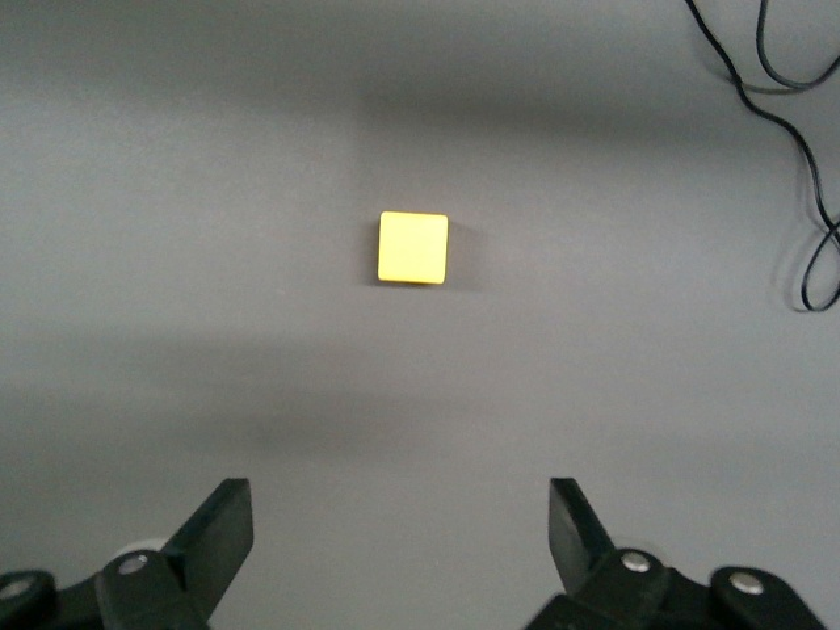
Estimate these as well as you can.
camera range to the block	37.7 cm
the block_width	4.9 cm
